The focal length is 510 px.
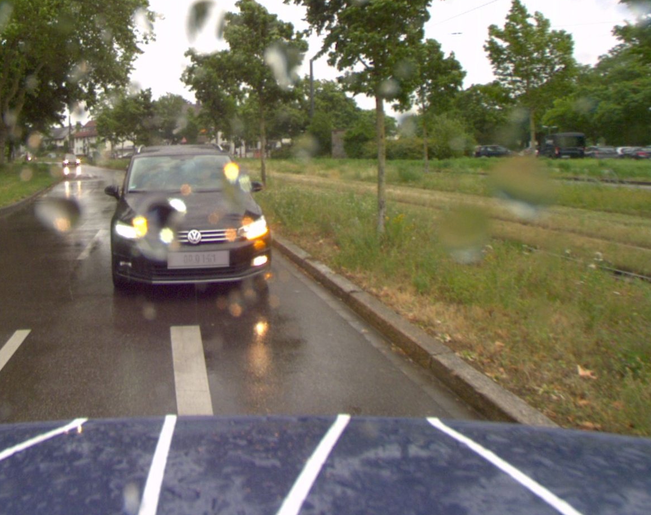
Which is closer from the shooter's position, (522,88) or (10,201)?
(10,201)

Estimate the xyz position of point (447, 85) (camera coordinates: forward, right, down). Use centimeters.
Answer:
(2311, 484, -731)

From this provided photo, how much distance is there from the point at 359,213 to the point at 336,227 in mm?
907

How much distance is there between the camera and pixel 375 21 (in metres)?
6.68

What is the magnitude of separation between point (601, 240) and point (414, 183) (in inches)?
483

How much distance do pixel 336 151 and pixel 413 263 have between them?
4999cm

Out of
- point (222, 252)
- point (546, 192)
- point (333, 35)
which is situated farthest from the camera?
point (546, 192)

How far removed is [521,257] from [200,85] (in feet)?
47.7

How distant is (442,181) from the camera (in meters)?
21.3

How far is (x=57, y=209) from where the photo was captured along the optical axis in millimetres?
13866

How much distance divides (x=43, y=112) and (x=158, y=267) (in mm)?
34037

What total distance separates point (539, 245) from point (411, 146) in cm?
3627

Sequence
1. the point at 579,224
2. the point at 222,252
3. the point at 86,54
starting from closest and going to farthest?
1. the point at 222,252
2. the point at 579,224
3. the point at 86,54

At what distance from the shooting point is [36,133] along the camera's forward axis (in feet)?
138

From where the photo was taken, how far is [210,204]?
232 inches

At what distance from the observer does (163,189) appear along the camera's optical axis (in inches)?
283

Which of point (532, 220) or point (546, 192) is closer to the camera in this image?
point (532, 220)

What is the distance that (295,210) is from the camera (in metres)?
9.23

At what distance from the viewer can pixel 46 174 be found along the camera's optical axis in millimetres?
28326

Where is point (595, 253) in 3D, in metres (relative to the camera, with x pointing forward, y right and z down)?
(9.14, 3.69, -0.18)

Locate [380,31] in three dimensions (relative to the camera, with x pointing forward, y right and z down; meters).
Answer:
(7.26, 0.72, -3.14)

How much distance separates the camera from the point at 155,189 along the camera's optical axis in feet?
23.2

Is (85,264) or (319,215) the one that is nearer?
(85,264)
